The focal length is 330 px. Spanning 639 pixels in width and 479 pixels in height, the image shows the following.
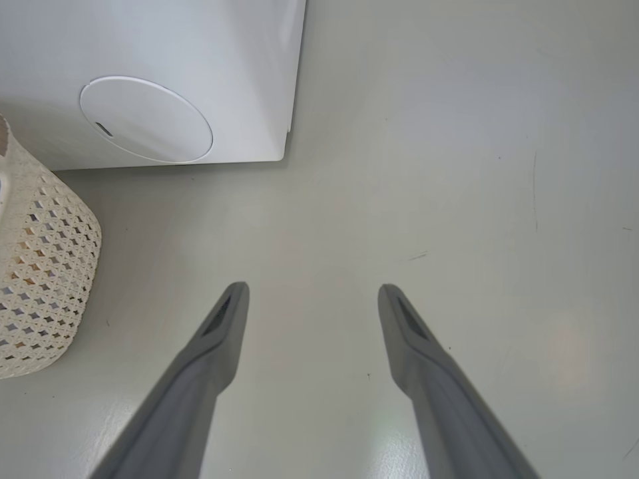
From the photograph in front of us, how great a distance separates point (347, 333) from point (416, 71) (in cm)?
29.1

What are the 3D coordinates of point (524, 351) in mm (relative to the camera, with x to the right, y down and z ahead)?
(155, 85, 249)

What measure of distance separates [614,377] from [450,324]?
11.7cm

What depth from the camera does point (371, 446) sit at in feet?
0.778

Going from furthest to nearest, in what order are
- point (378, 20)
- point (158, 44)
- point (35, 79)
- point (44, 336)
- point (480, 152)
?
point (378, 20) > point (480, 152) > point (44, 336) > point (35, 79) > point (158, 44)

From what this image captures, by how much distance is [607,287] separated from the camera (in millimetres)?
259

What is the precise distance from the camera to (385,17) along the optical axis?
0.395 m

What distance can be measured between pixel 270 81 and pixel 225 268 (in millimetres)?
167

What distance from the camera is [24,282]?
0.228 meters

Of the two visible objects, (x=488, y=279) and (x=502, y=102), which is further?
(x=502, y=102)

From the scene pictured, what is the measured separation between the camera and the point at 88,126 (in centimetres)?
26.6

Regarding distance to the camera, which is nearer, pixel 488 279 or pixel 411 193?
pixel 488 279

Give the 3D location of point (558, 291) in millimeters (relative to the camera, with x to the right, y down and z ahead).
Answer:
(189, 42, 262)

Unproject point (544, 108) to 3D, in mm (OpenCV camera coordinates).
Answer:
(222, -130, 325)

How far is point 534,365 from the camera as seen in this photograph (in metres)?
0.245

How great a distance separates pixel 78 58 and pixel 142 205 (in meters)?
0.164

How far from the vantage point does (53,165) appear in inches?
12.87

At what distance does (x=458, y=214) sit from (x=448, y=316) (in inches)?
3.62

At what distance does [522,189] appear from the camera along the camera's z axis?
0.974 ft

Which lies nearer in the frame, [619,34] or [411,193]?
[411,193]

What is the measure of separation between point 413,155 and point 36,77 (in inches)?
12.52

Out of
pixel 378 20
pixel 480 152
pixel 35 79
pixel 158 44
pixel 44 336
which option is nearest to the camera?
pixel 158 44

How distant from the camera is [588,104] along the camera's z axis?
1.050 ft
